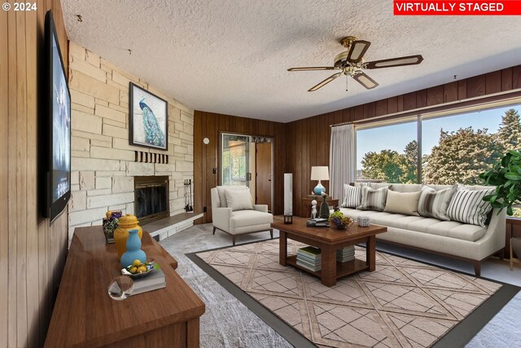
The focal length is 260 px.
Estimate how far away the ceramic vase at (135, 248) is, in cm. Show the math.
Endpoints: (131, 229), (131, 265)
Physical size ≈ 17.7 cm
Apparent size = 265 - 229 = 36 px
Distance from the camera = focal length · physical size / apparent size = 260 · 17.7 / 36 = 127.8 cm
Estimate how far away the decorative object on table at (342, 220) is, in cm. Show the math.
Endpoints: (330, 215), (349, 226)
Physical size ≈ 23.2 cm
Apparent size = √((349 - 330)² + (226 - 215)²) = 22 px
Distance from the camera = focal length · physical size / apparent size = 260 · 23.2 / 22 = 274.2 cm
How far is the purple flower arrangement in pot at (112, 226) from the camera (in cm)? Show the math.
Endpoints: (118, 210), (107, 242)
Physical size ≈ 24.2 cm
Apparent size = √((118 - 107)² + (242 - 210)²) = 34 px
Distance from the camera = focal length · physical size / apparent size = 260 · 24.2 / 34 = 185.1 cm
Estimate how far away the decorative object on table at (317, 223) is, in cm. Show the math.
Endpoints: (306, 222), (329, 222)
Physical size ≈ 25.9 cm
Apparent size = 329 - 306 = 23 px
Distance from the camera = focal length · physical size / apparent size = 260 · 25.9 / 23 = 292.8 cm
